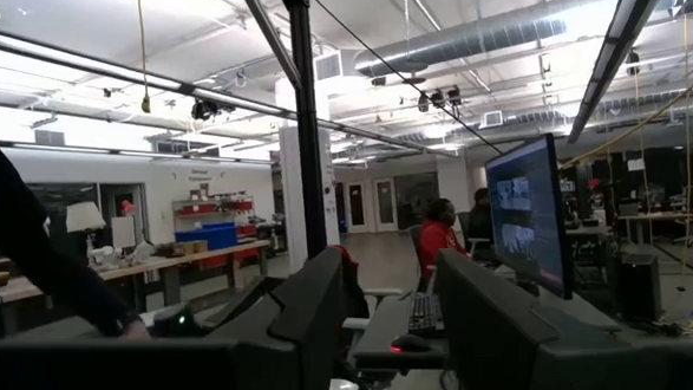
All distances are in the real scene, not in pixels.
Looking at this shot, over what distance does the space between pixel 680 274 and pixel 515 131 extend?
254.8 centimetres

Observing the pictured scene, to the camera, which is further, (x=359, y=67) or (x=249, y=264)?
(x=249, y=264)

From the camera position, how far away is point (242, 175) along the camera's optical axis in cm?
586.3

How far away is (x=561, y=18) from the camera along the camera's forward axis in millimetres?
3072

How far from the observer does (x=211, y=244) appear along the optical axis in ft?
12.455

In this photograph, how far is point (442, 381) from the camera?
103.82 inches

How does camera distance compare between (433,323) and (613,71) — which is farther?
(613,71)

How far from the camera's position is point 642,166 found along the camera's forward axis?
15.744ft

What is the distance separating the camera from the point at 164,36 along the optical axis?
3.637 m

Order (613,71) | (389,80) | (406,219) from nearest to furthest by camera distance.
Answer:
(613,71)
(389,80)
(406,219)

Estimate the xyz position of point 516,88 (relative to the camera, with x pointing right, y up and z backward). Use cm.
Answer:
(231.9, 145.5, -517.6)

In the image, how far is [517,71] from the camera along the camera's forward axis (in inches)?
196.74

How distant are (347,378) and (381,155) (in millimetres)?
4760

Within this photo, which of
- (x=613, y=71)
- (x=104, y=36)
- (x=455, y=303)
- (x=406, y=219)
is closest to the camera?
(x=455, y=303)

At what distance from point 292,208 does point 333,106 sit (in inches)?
56.98

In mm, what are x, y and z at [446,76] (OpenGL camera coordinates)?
(1340, 1580, -5094)

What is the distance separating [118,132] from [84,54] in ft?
10.887

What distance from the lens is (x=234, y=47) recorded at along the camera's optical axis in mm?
3998

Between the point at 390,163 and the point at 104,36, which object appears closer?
the point at 104,36

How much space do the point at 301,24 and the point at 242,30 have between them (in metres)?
3.237

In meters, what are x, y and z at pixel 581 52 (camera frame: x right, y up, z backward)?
(2.825, 1.709, -4.536)

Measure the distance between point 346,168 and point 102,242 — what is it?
126.27 inches

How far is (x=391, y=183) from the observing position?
5456mm
